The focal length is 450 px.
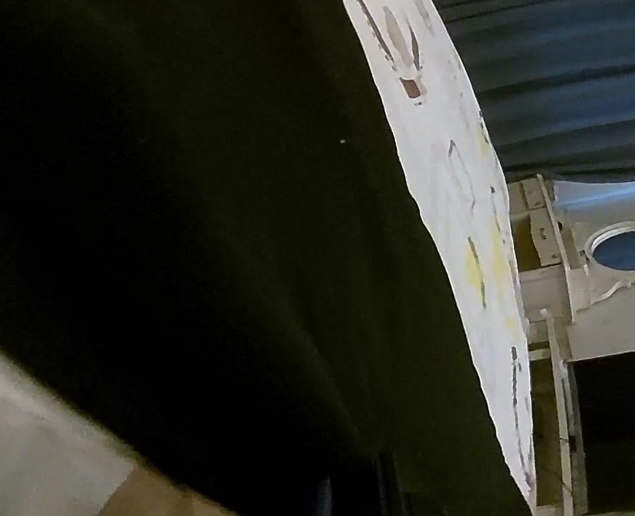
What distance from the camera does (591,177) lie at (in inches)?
117.44

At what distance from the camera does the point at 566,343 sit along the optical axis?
2258 millimetres

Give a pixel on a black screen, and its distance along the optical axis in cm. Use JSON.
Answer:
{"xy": [628, 425], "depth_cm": 157.4}

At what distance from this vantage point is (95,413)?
0.081 metres

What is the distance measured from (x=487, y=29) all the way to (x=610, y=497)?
284.1cm

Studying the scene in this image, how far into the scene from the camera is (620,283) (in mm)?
2406

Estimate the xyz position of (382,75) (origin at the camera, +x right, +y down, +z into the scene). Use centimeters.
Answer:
(5.9, -18.0, 40.6)

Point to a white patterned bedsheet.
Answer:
(437, 170)

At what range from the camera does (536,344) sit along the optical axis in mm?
2195

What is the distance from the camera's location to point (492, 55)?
2.696 metres

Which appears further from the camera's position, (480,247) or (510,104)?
(510,104)

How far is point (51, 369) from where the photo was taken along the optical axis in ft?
0.245

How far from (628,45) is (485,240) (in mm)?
2825

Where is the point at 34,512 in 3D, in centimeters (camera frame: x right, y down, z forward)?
(-5.6, 4.5, 6.3)

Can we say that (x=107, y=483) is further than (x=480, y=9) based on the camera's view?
No

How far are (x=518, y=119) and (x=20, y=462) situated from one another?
340.8cm

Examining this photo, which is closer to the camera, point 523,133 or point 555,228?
point 555,228

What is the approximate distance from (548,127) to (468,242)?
2896mm

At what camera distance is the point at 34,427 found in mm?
69
